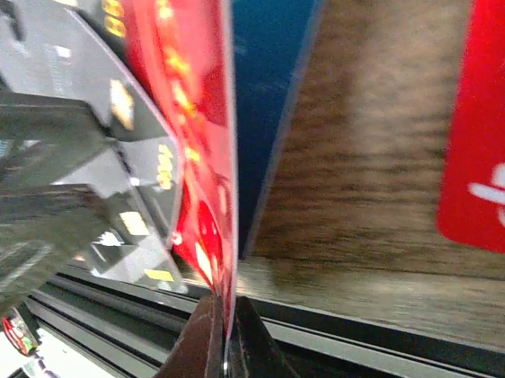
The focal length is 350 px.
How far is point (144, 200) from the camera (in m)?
0.110
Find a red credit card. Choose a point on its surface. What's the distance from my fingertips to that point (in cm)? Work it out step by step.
Where the fingertips would meet: pixel (225, 317), depth: about 9.5 cm
Red credit card: pixel (473, 209), depth: about 5.4 cm
Forward = object depth - fingertip depth = 5.4 - 9.5 = -4.1 cm
Right of the fingertips: about 3.8 cm
Down from the fingertips: about -3.2 cm
Total distance = sqrt(forward^2 + right^2 + down^2) = sqrt((-4.1)^2 + 3.8^2 + (-3.2)^2) = 6.4 cm
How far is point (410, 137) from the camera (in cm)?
5.5
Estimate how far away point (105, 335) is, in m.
0.214
